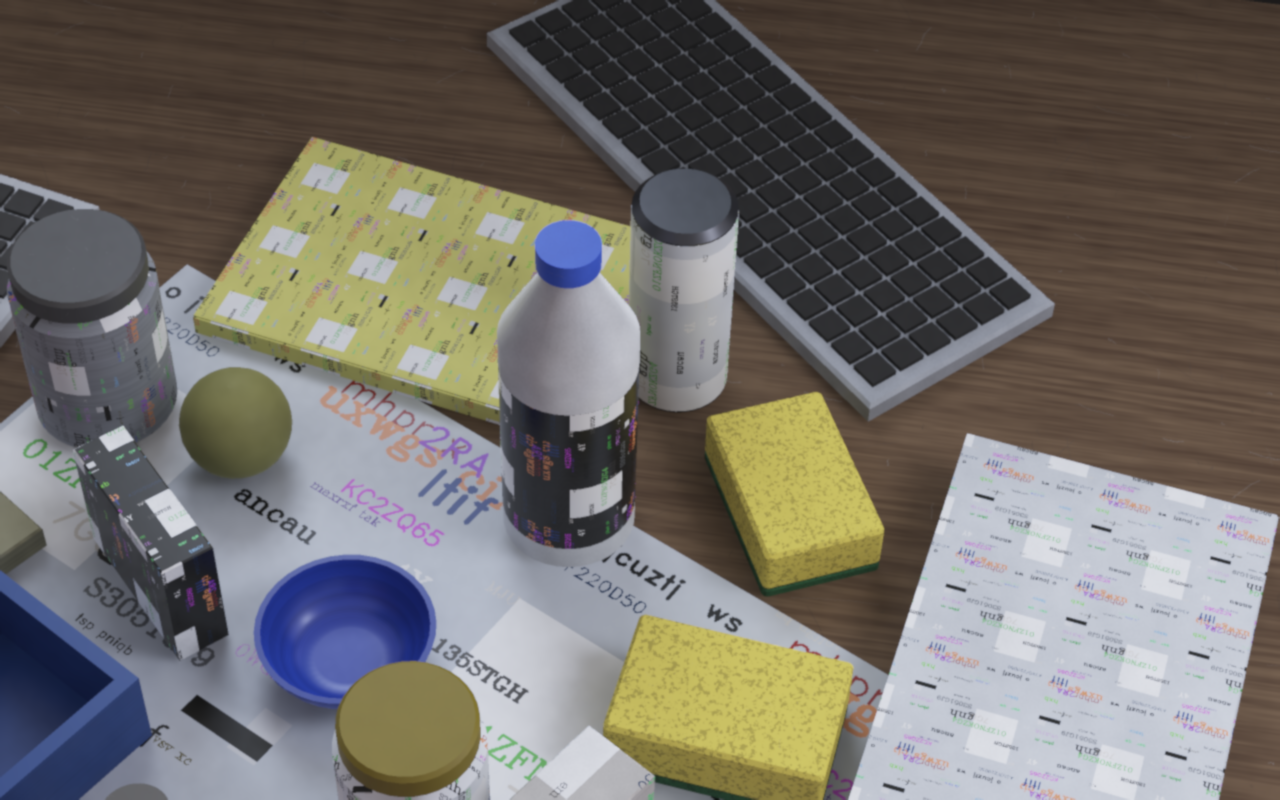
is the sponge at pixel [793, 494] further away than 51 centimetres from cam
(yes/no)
yes
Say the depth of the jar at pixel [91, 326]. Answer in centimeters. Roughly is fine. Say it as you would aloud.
one hundred twenty-two centimetres
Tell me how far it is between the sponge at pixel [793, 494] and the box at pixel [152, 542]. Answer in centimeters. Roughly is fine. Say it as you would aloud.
thirty-one centimetres
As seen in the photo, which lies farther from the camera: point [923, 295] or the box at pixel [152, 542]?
point [923, 295]
